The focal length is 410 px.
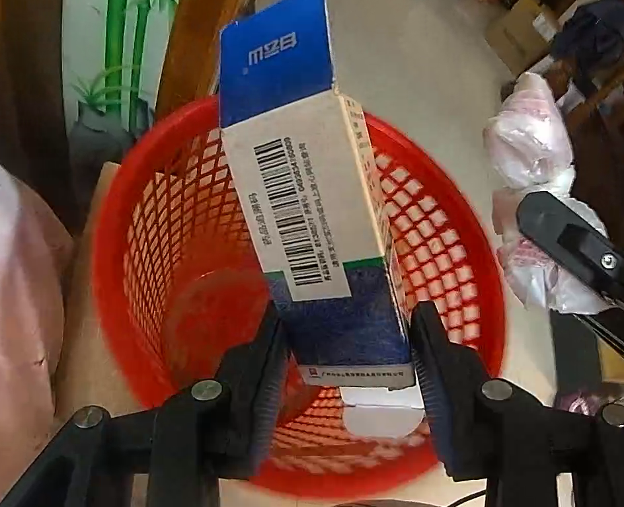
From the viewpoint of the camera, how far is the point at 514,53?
234.3 centimetres

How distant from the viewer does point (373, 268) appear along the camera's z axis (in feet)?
0.320

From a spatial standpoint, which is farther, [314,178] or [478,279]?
[478,279]

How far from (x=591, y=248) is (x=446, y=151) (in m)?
1.664

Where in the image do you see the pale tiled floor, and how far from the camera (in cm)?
[422,32], 210.1 cm

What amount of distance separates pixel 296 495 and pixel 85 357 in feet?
0.723

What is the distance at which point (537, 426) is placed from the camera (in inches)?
2.49

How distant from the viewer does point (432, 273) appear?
0.254m

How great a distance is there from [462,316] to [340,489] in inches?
5.22

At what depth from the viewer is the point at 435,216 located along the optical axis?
0.246 metres

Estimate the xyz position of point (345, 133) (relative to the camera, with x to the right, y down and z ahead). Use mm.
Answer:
(7, -26, 86)

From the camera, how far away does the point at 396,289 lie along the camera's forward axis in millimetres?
102

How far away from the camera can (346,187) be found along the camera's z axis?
0.091m

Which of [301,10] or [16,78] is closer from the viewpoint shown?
[301,10]

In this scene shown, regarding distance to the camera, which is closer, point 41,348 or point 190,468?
point 190,468

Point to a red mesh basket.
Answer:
(157, 231)

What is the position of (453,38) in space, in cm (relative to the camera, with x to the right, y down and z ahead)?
(91.1, -139.7, 226.3)

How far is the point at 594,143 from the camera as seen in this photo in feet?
6.112

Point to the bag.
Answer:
[534,145]

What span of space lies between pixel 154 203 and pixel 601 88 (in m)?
2.571
